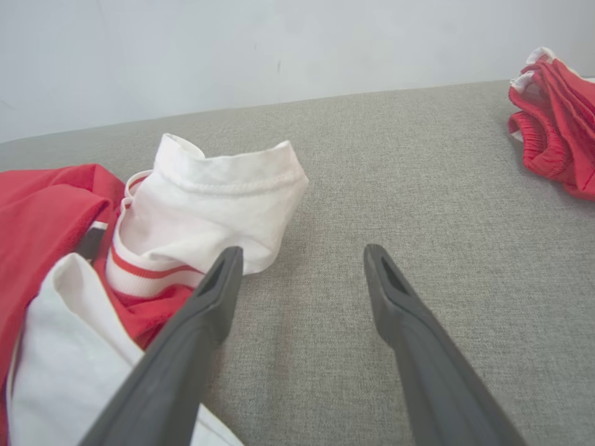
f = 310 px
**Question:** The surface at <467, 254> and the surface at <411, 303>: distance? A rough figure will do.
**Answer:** 12 centimetres

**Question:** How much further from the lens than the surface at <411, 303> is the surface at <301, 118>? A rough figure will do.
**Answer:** 26 centimetres

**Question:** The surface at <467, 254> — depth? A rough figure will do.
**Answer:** 17 centimetres

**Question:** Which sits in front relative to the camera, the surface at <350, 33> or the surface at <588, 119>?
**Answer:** The surface at <588, 119>

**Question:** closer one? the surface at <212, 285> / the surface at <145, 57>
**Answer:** The surface at <212, 285>

